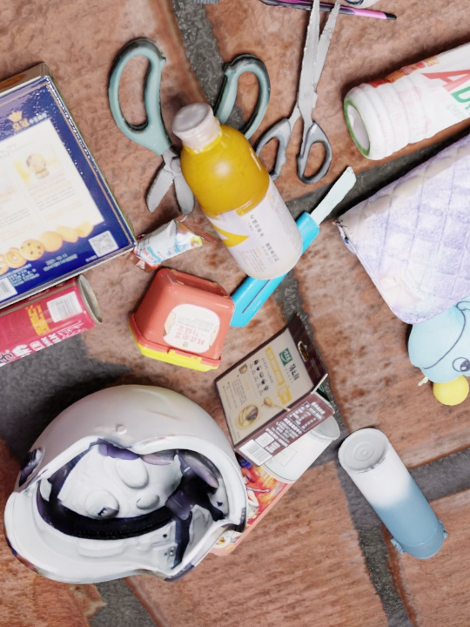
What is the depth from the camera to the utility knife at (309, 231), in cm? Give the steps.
Edge pixels: (352, 169), (230, 321)
Real size parallel to the image plane: about 19.7 cm
Size in pixels = sqrt((352 - 230)^2 + (321 - 169)^2) = 195 px
Focal length: about 800 px
Distance = focal length * real size / size in pixels = 800 * 19.7 / 195 = 80.8 cm
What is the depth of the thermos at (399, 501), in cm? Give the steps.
Edge pixels: (352, 433), (433, 555)
Real size parallel to the image plane: about 18.5 cm
Size in pixels = sqrt((433 - 352)^2 + (555 - 433)^2) = 146 px
Distance = focal length * real size / size in pixels = 800 * 18.5 / 146 = 101.4 cm
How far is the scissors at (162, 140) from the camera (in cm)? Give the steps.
Edge pixels: (149, 39), (150, 211)
Real size parallel to the image plane: about 15.5 cm
Size in pixels = sqrt((150 - 149)^2 + (211 - 39)^2) = 172 px
Distance = focal length * real size / size in pixels = 800 * 15.5 / 172 = 72.1 cm
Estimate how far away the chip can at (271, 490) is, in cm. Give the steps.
Edge pixels: (335, 418), (211, 551)
Real size parallel to the image plane: about 21.5 cm
Size in pixels = sqrt((335 - 211)^2 + (551 - 418)^2) = 182 px
Distance = focal length * real size / size in pixels = 800 * 21.5 / 182 = 94.5 cm
